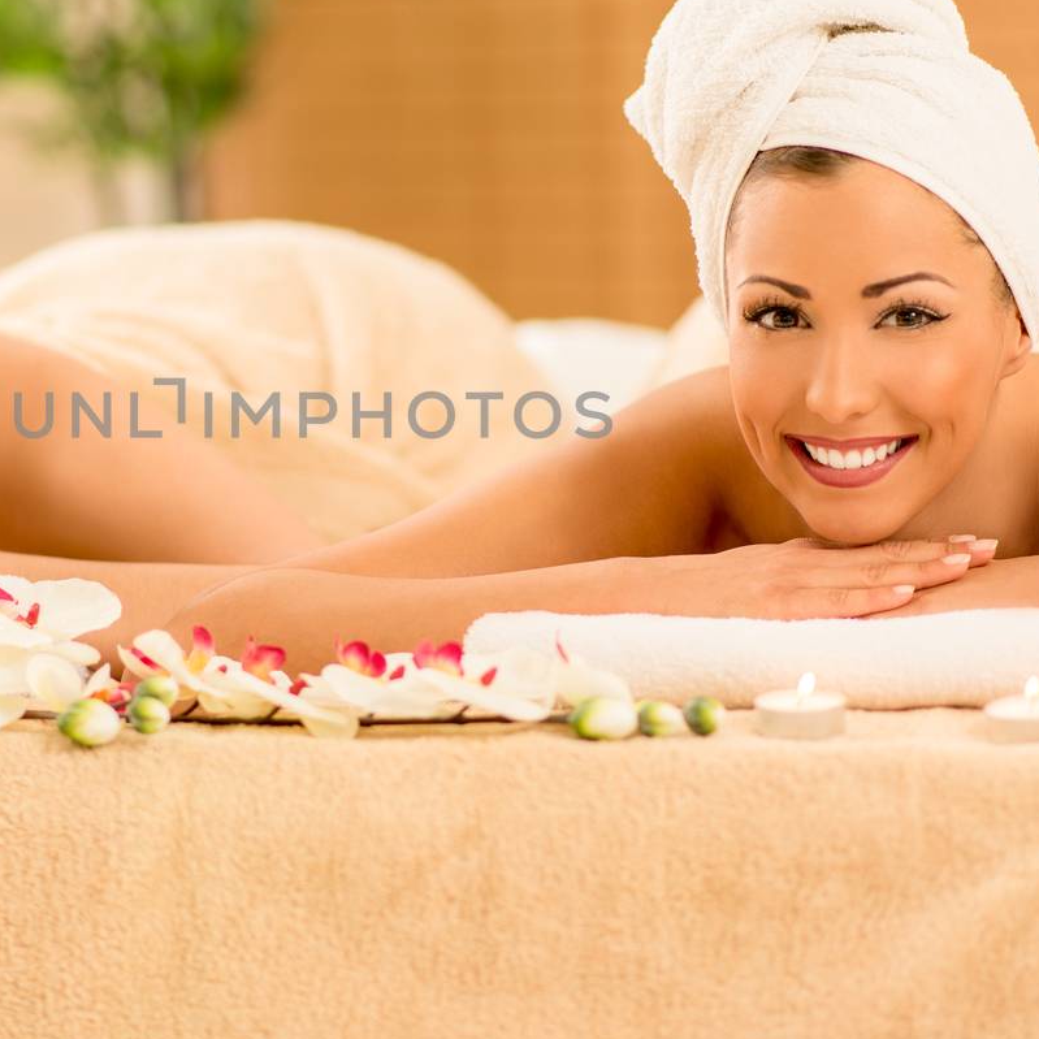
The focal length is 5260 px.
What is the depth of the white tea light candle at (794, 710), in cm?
231.0
